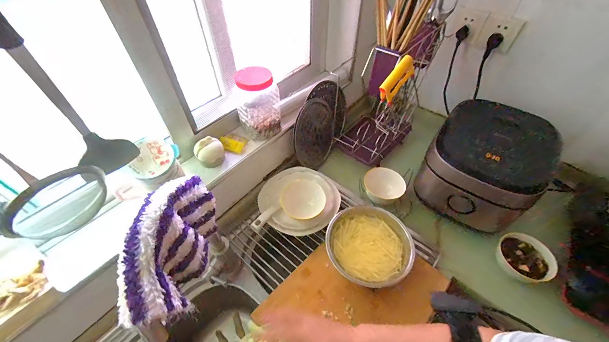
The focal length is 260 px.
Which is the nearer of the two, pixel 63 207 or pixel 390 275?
pixel 63 207

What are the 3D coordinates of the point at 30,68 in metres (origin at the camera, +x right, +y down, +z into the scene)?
(-0.312, -0.117, 0.296)

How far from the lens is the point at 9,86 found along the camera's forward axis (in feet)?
1.290

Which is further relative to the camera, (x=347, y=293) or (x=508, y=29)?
(x=508, y=29)

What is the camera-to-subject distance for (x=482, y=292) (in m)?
0.678

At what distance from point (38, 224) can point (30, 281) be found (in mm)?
130

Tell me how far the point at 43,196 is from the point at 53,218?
0.623ft

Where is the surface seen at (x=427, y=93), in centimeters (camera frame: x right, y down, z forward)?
(44.2, -27.9, 93.0)

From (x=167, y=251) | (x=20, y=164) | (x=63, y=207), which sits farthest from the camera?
(x=20, y=164)

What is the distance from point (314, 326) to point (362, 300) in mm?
213

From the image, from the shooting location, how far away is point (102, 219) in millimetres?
580

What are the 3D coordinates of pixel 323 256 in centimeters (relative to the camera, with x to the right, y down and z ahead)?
(4.4, 20.5, 62.3)

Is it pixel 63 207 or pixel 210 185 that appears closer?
pixel 63 207

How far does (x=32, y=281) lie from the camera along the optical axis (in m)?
0.419

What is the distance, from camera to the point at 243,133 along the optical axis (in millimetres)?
712

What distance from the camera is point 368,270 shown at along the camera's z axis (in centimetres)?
56.2

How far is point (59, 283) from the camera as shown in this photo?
0.501m

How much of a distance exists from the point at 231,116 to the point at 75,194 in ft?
1.270

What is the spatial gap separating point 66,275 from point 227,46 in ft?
1.959

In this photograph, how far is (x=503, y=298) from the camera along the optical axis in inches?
25.88

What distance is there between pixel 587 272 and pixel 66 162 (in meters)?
1.077

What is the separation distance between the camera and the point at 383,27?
552 mm

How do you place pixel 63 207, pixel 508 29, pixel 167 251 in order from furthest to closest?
pixel 508 29, pixel 63 207, pixel 167 251
